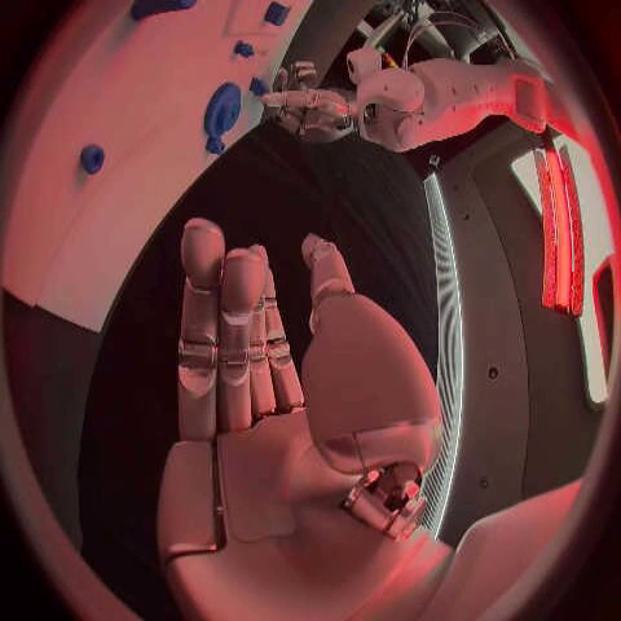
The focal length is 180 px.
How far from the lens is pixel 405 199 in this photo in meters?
1.507

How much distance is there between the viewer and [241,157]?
0.641 m

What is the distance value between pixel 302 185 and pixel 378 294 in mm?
653

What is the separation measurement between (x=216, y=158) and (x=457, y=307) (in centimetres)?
223.6

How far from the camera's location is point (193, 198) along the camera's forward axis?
0.515 meters

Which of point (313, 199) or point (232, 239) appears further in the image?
point (313, 199)

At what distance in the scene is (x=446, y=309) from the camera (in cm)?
148.6

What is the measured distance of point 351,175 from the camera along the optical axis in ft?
3.434

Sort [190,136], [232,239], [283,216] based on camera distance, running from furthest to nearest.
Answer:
1. [283,216]
2. [232,239]
3. [190,136]

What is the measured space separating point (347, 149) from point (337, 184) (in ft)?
1.375

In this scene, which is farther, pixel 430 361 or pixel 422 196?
pixel 422 196

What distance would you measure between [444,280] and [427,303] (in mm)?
508

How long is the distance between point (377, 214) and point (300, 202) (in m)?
0.656

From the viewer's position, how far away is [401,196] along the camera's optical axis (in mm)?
1466

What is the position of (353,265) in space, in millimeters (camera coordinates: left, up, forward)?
(-254, 194, 908)

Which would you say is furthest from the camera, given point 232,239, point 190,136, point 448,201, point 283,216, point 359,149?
point 448,201

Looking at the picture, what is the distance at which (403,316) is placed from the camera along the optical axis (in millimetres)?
1121

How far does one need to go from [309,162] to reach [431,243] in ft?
5.674

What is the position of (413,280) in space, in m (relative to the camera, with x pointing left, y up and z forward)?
(-0.888, 0.206, 1.288)

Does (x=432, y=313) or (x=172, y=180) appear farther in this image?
(x=432, y=313)

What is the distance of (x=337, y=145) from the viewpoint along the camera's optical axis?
40.57 inches

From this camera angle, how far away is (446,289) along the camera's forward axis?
155.7 cm

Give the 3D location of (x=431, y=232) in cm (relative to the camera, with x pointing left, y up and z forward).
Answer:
(-159.7, 80.8, 181.4)
